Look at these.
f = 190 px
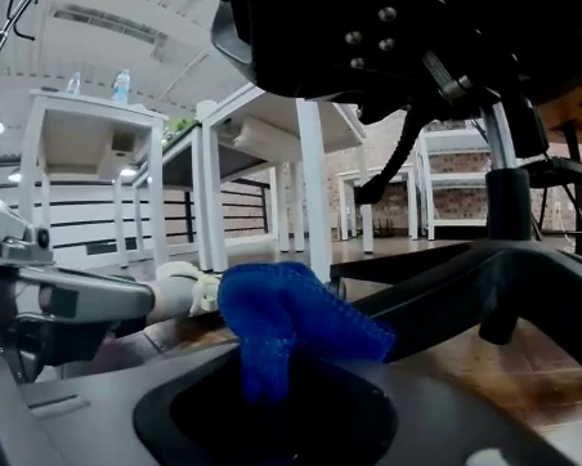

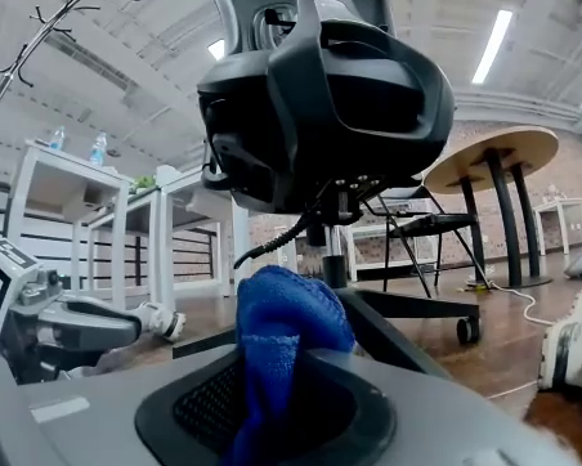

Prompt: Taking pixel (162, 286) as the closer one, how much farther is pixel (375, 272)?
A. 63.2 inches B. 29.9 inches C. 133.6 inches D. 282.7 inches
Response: A. 63.2 inches

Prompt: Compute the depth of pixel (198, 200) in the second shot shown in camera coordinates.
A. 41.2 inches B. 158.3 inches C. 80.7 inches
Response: A. 41.2 inches

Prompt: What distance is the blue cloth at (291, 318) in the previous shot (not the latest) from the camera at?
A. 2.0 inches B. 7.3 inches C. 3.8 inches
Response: C. 3.8 inches

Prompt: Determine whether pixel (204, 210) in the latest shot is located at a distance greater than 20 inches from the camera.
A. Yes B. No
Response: A. Yes

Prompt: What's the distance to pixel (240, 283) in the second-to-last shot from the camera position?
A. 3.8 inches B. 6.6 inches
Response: A. 3.8 inches

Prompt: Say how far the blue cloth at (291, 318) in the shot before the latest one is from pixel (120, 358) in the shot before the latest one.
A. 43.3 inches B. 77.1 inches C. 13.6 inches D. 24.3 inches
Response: C. 13.6 inches

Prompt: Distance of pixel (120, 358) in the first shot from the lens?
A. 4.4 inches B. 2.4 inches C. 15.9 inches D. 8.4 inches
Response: D. 8.4 inches

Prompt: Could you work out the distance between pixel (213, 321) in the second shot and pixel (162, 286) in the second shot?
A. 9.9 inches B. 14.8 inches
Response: B. 14.8 inches

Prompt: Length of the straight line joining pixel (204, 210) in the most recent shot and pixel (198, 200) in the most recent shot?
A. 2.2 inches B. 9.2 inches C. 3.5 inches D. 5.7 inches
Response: C. 3.5 inches

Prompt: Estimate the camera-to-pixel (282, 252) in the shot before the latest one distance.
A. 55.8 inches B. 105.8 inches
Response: A. 55.8 inches

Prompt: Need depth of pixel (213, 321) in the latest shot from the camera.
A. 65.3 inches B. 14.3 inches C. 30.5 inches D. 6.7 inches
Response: C. 30.5 inches

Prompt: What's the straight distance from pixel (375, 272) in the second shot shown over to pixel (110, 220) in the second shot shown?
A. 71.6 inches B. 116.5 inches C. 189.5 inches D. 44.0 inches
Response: B. 116.5 inches

